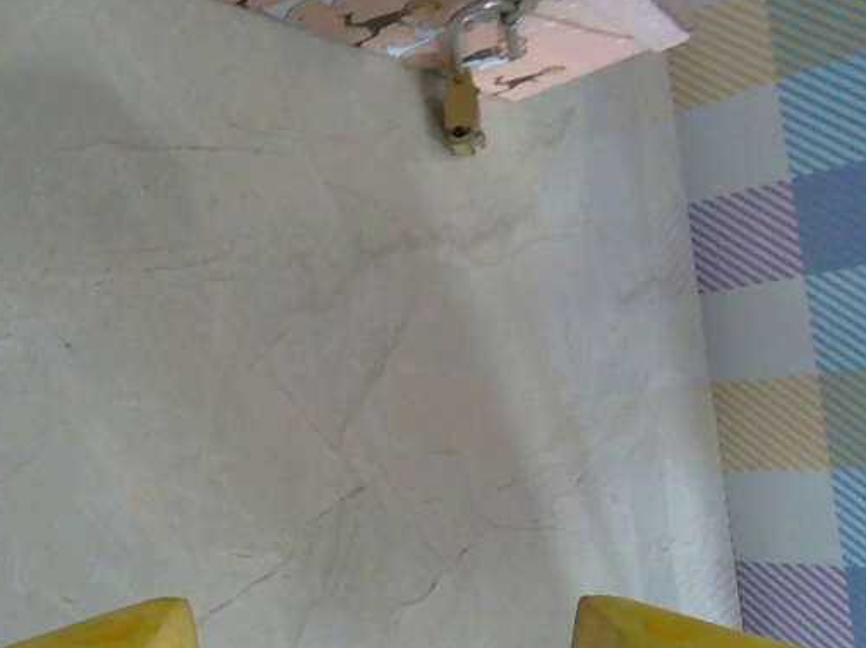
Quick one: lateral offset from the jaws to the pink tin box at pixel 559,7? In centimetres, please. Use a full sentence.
The off-center distance of the pink tin box at pixel 559,7 from the gripper centerline is 6.3 centimeters to the right.
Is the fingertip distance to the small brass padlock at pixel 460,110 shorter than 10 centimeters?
no
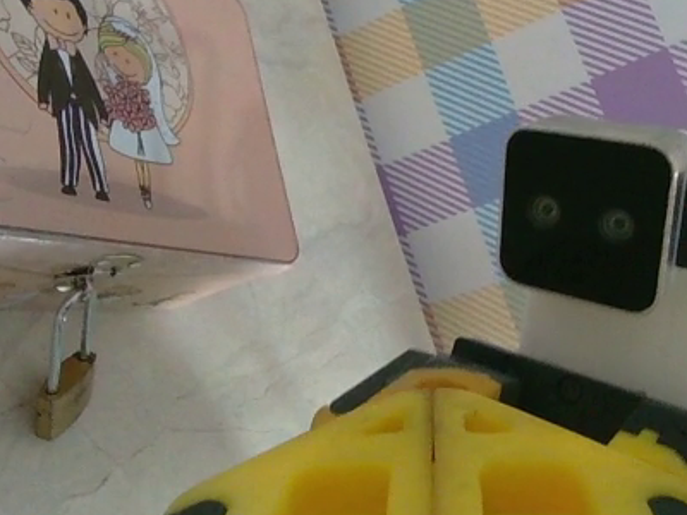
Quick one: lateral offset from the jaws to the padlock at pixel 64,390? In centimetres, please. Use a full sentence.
The off-center distance of the padlock at pixel 64,390 from the gripper centerline is 15.2 centimeters to the left.
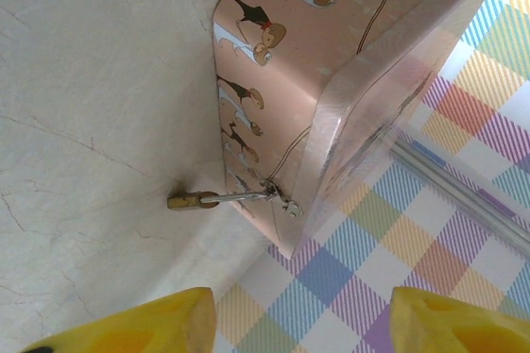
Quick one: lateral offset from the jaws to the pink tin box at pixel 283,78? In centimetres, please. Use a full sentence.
The off-center distance of the pink tin box at pixel 283,78 from the gripper centerline is 0.7 centimeters to the left.
